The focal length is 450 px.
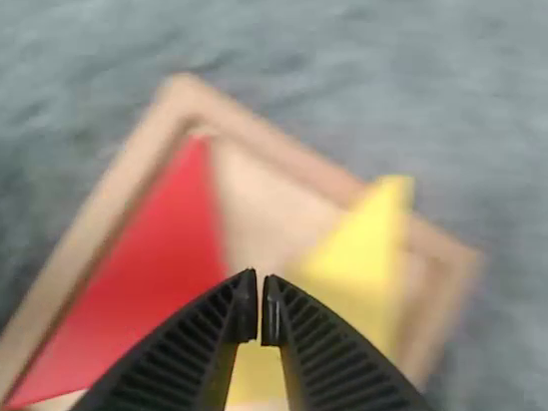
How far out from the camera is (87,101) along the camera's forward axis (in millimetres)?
152

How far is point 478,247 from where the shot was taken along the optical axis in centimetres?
16.8

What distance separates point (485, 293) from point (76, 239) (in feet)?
0.468

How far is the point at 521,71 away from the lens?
0.584ft

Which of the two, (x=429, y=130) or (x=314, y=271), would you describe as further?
(x=429, y=130)

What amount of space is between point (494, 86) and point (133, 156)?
0.449ft

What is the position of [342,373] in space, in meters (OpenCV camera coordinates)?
(0.013, 0.033, 0.088)

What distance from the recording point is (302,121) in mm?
163

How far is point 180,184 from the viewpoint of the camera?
0.147 m

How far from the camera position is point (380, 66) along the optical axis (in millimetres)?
169

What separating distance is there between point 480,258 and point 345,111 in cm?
7.4

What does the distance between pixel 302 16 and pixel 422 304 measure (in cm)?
11.2

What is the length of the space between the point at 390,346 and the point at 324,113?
0.086 metres

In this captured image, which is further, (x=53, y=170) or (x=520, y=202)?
(x=520, y=202)

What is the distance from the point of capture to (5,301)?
0.467 feet

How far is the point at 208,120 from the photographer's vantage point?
0.489 ft

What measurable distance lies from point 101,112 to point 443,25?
0.130m

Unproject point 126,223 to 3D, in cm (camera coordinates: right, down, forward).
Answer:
(-4.7, 0.6, 14.4)

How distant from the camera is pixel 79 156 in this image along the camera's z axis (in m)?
0.150

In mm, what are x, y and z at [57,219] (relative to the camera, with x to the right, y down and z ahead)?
(-69, 5, 147)

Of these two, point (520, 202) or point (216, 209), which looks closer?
point (216, 209)
